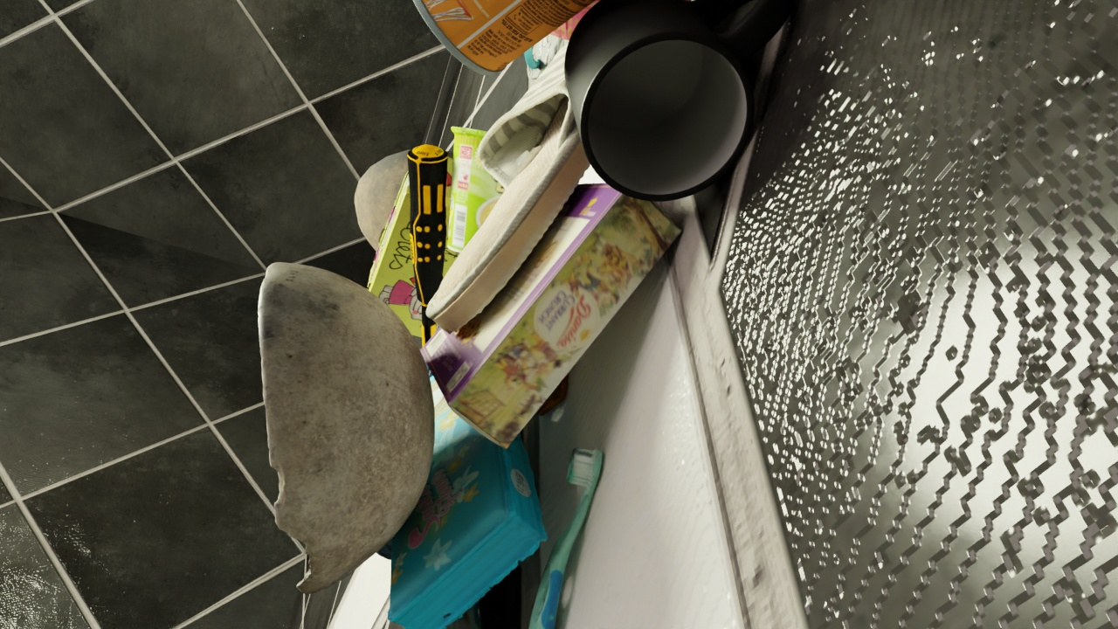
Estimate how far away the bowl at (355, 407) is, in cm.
44.9
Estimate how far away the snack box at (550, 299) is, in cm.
46.5
